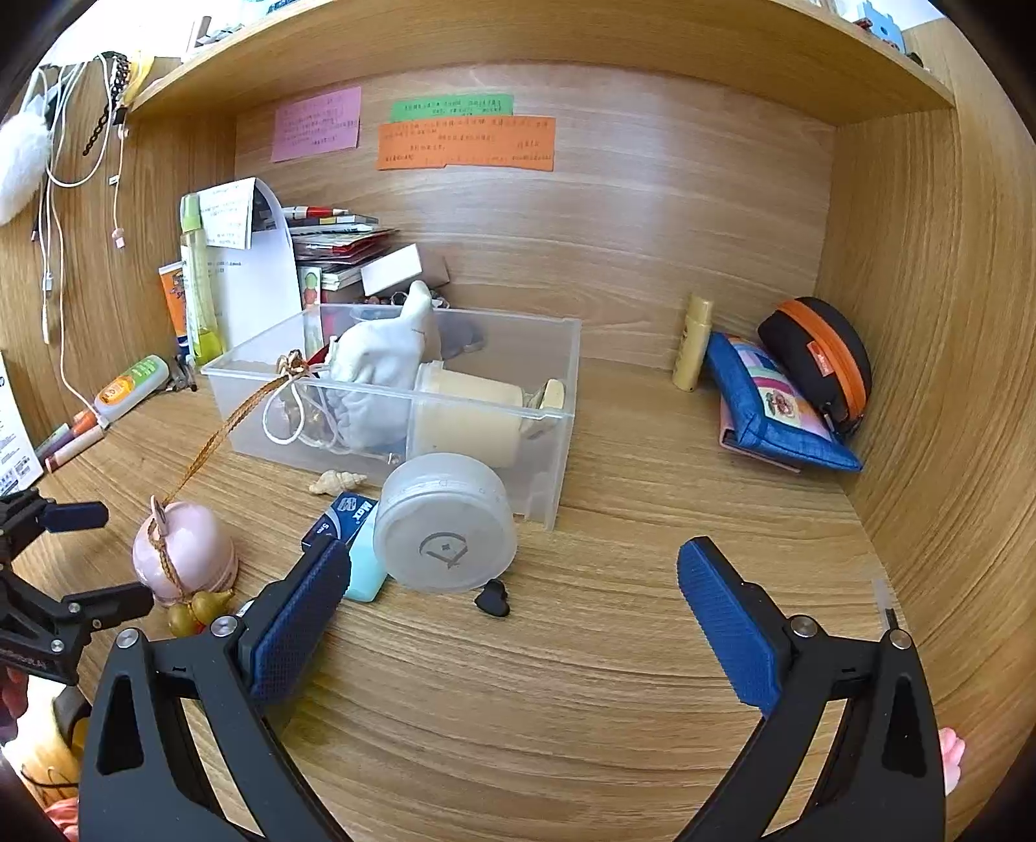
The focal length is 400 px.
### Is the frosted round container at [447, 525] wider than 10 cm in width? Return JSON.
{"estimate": false}

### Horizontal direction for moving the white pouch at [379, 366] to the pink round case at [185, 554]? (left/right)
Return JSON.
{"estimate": "left"}

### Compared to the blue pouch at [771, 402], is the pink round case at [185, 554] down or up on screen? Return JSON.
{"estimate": "down"}

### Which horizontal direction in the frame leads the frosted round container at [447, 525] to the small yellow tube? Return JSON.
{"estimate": "right"}

